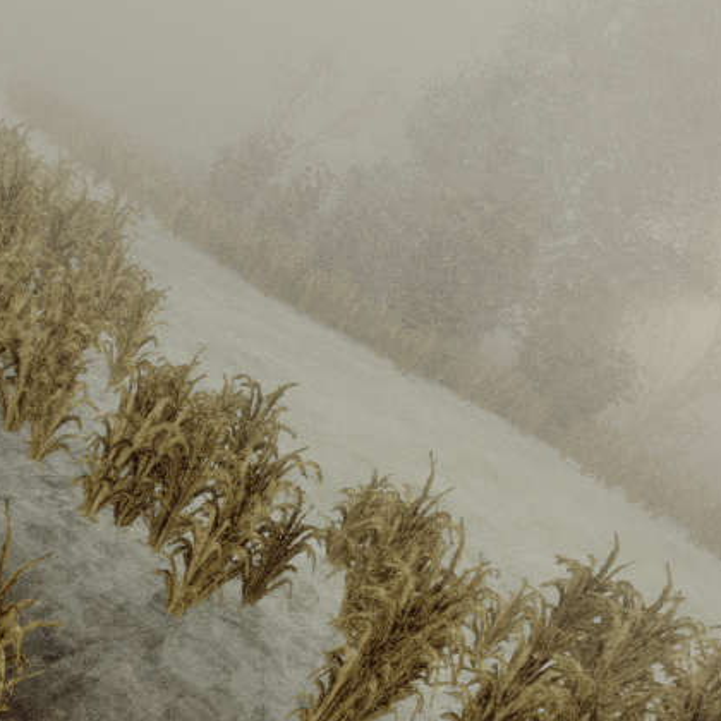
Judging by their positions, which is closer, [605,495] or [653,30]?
[605,495]

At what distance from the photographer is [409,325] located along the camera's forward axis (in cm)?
2234

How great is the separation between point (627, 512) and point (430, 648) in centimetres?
1768

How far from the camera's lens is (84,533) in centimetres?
465

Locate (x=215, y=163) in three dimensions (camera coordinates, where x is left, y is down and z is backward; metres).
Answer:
(7.83, -10.27, -29.62)

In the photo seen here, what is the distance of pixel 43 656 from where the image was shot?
11.0 feet

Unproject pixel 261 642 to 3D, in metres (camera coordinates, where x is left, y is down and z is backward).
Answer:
(0.90, 2.57, -4.67)

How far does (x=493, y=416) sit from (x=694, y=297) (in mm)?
9883

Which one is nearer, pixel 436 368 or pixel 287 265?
pixel 287 265

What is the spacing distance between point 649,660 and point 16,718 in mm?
5876

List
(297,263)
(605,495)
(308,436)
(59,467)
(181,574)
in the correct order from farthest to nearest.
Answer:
(297,263), (605,495), (308,436), (59,467), (181,574)

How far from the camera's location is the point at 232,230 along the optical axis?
22572 mm

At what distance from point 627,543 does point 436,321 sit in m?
10.7

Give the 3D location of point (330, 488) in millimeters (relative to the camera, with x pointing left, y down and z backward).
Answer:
(501, 2043, -8527)

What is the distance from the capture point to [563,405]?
23.7 meters

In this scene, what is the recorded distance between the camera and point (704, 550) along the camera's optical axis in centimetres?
1977

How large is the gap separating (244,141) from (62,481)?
27.4 metres

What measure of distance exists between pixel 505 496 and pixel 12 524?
1127cm

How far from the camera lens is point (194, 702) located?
370 cm

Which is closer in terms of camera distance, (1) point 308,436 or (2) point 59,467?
(2) point 59,467

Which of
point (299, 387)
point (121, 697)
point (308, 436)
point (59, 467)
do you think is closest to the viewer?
point (121, 697)

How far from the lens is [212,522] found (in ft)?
13.6

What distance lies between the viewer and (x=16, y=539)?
163 inches
